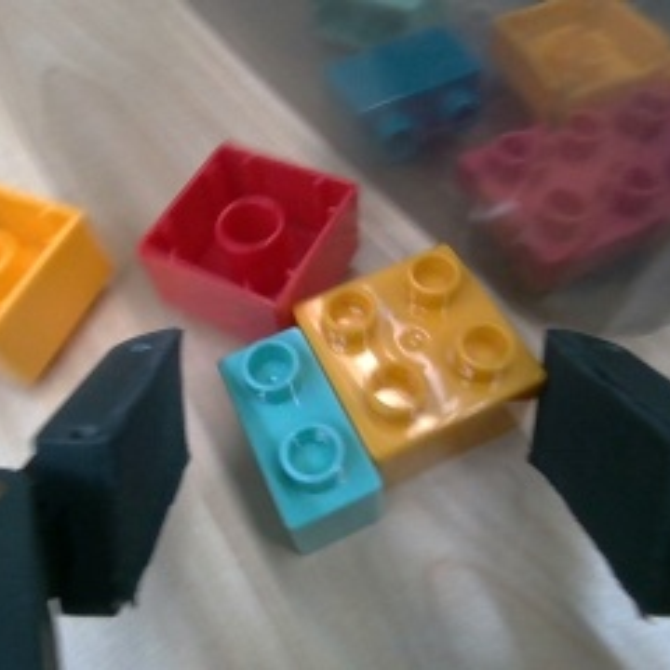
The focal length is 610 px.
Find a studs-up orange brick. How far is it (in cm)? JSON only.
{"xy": [417, 347], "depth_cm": 10.0}
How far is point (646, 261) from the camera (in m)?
0.11
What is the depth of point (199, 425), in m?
0.12
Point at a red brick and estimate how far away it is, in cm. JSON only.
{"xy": [255, 252], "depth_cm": 11.2}
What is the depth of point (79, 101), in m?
0.17
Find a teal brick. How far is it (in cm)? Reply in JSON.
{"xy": [300, 445], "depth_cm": 9.3}
